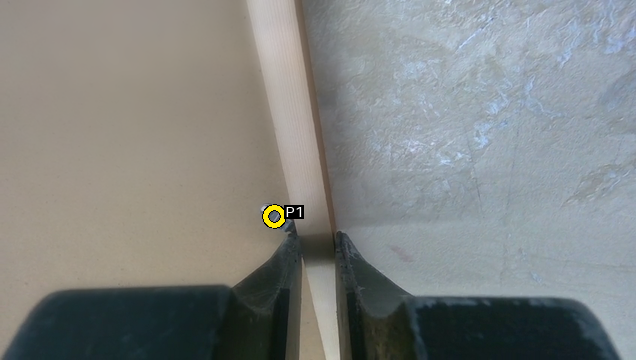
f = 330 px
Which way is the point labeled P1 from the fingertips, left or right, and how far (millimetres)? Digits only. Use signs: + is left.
21
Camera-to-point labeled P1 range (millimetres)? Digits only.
154
